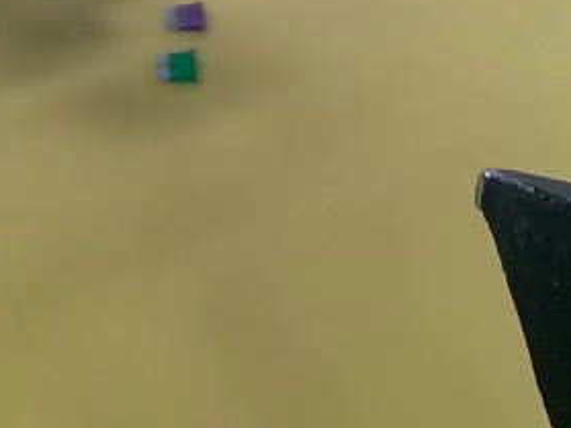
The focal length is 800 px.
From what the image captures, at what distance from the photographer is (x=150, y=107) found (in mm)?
307

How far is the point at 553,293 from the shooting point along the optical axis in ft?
0.311

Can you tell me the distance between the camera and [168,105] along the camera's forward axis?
30.9 centimetres

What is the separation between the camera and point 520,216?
101mm

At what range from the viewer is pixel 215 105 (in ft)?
1.026

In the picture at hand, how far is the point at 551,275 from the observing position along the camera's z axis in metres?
0.095
